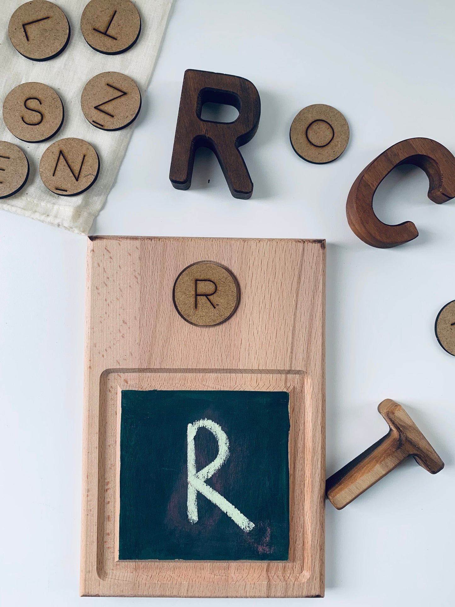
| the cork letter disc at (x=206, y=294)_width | 4.4 cm |
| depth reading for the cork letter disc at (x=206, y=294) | 37.1 cm |
